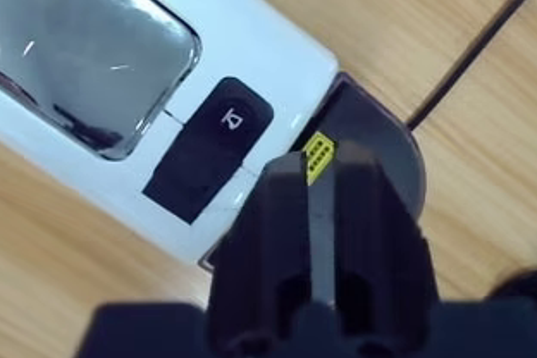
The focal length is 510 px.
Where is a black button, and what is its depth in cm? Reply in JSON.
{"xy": [221, 133], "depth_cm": 16.2}
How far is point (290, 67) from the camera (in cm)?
17.2
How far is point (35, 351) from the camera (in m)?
0.390
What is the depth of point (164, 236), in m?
0.175
